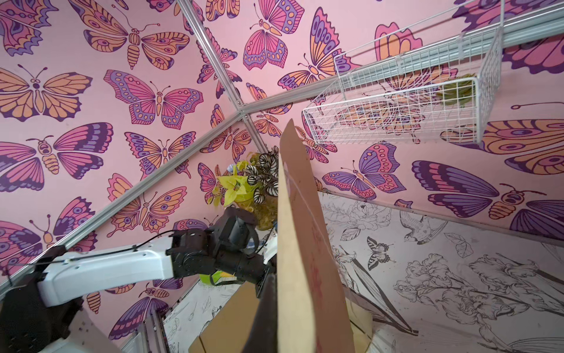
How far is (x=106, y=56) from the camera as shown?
0.613m

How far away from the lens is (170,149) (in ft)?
2.443

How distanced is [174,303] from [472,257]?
0.975 m

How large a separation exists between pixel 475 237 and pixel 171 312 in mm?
944

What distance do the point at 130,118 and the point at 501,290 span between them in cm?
103.2

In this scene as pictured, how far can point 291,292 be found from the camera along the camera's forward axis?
7.3 centimetres

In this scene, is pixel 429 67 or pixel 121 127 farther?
pixel 121 127

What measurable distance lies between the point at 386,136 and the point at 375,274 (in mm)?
334

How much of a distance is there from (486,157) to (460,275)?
0.235 meters

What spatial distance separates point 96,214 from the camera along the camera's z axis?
0.613m

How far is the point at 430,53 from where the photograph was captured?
0.342 metres

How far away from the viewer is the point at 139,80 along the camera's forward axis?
66.8 cm

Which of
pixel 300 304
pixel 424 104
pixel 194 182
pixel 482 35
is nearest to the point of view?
pixel 300 304

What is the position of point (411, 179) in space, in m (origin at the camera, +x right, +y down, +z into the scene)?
(0.372, 0.015, 0.549)

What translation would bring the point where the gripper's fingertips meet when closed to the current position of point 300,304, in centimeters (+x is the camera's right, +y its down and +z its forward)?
(0.8, -0.8, -2.7)

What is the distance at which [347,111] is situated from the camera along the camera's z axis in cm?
55.7

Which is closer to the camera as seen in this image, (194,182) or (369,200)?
(369,200)

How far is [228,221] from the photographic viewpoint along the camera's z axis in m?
0.390

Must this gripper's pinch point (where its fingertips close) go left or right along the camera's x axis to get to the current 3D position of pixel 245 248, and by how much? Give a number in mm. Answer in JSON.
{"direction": "left", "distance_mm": 67}

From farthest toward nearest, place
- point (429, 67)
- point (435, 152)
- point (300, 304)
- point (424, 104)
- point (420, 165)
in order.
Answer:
point (420, 165)
point (435, 152)
point (424, 104)
point (429, 67)
point (300, 304)

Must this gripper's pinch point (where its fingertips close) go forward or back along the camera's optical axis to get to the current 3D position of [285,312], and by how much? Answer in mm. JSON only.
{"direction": "back", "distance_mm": 27}

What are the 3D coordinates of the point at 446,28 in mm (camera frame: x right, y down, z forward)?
(290, -230, 338)

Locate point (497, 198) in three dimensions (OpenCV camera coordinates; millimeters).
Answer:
(487, 53, 437)

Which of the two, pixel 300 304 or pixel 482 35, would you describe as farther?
pixel 482 35

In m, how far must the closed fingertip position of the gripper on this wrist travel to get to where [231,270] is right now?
0.352

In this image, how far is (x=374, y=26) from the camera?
1.316 ft

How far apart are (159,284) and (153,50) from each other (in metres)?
0.797
